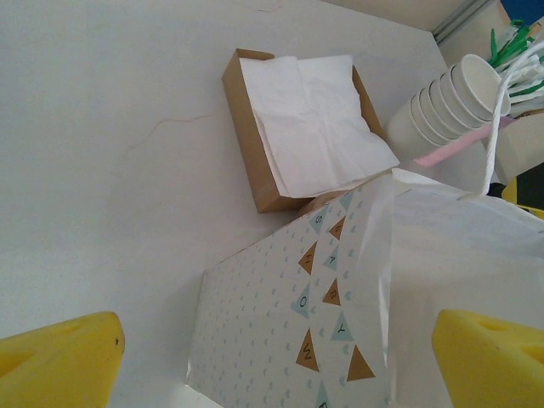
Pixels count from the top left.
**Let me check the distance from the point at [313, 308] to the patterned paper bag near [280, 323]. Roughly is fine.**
3 centimetres

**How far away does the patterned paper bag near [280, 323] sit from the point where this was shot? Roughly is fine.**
17 centimetres

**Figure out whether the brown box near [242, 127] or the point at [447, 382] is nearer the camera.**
the point at [447, 382]

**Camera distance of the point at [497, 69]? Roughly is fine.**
46 centimetres

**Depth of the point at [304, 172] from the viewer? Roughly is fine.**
42 centimetres

